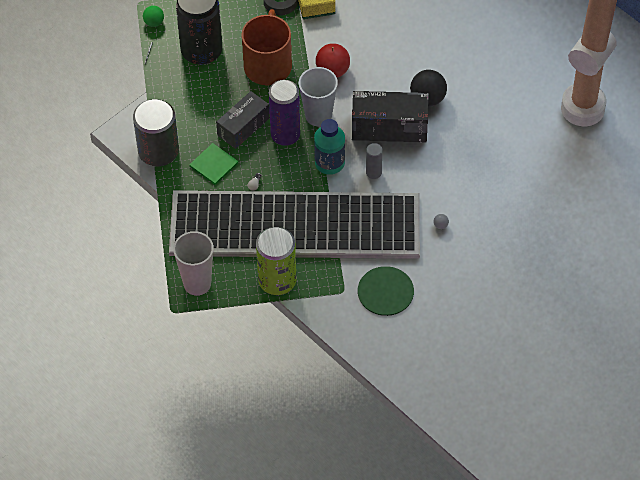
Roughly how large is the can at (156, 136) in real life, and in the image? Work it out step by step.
Real size ≈ 12.4 cm
Edges: (151, 99), (161, 165)
Apparent size = sqrt((161 - 151)^2 + (165 - 99)^2) = 67 px
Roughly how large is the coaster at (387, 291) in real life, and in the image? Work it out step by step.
Real size ≈ 9.4 cm
Edges: (358, 291), (413, 291)
Apparent size = 413 - 358 = 55 px
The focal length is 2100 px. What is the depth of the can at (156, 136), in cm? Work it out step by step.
Depth = focal length * real size / apparent size = 2100 * 12.4 / 67 = 388.7 cm
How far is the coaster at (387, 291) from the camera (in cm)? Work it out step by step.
Depth = focal length * real size / apparent size = 2100 * 9.4 / 55 = 358.9 cm
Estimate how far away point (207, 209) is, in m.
3.666
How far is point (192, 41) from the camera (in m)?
3.796
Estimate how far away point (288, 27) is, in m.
3.783
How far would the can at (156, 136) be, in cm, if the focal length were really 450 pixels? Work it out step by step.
Depth = focal length * real size / apparent size = 450 * 12.4 / 67 = 83.3 cm
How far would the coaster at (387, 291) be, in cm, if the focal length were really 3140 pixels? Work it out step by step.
Depth = focal length * real size / apparent size = 3140 * 9.4 / 55 = 536.7 cm
